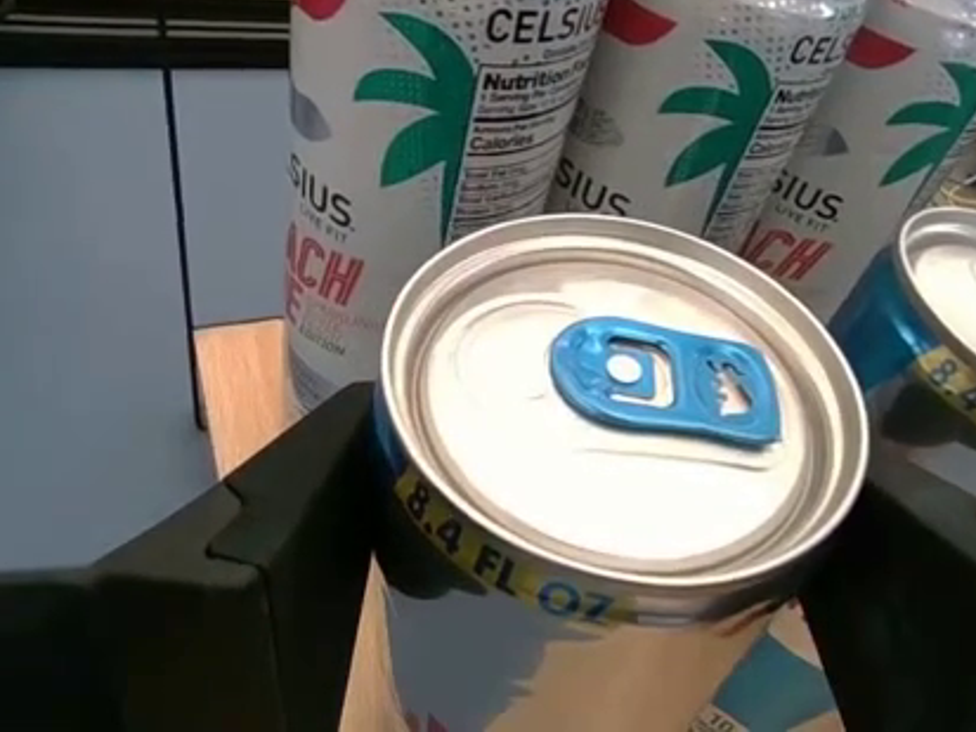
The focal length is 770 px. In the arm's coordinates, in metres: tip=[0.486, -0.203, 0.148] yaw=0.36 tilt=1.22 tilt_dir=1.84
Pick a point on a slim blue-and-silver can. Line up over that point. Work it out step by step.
Slim blue-and-silver can: pixel (615, 461)
Spot straight below the gripper: (588, 441)
Error right in the picture ≈ -0.006 m, after correcting for the viewing angle (in raw pixels, the point is right of the landing spot)
Error up in the picture ≈ -0.021 m
Picture right, in the arm's axes = (cos(yaw), sin(yaw)) = (cos(0.36), sin(0.36)) = (0.936, 0.352)
Picture up, in the arm's axes = (-sin(yaw), cos(yaw)) = (-0.352, 0.936)
Move = error right × picture right + error up × picture up = -0.006 × (0.936, 0.352) + (-0.021) × (-0.352, 0.936) = (0.002, -0.022) m
Target = tip + move = (0.486, -0.203) + (0.002, -0.022) = (0.488, -0.225) m
Length of the move = √(0.002² + (-0.022)²) = 0.022 m
Lined up before moving (within 0.02 m)? 0.022 ≥ 0.02, so no
